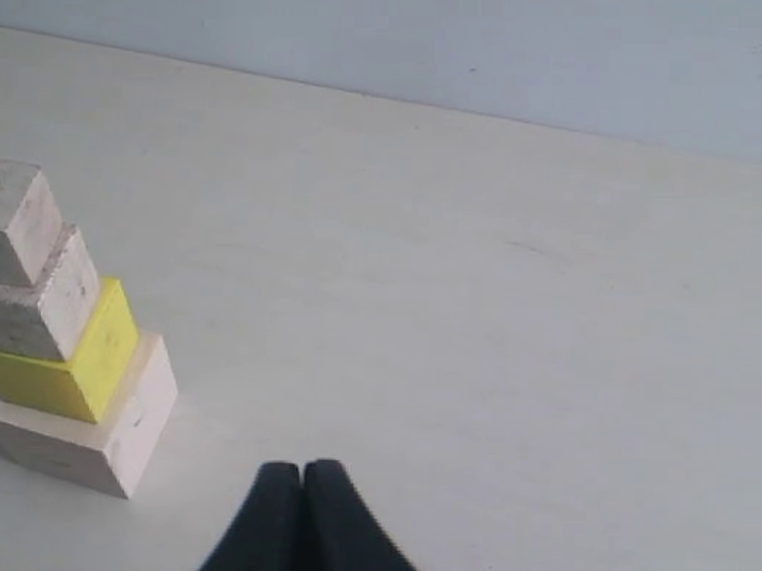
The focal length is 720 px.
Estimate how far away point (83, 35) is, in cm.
73.9
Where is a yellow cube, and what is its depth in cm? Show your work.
Position in the image: (76, 387)
Endpoints: (3, 397), (137, 332)
Size in the image = √((137 - 3)² + (397 - 332)²) = 149 px
Actual size ≈ 8.2 cm
Depth = focal length × actual size / size in the image = 720 × 8.2 / 149 = 39.6 cm
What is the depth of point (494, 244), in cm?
58.0
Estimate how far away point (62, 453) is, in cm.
43.1
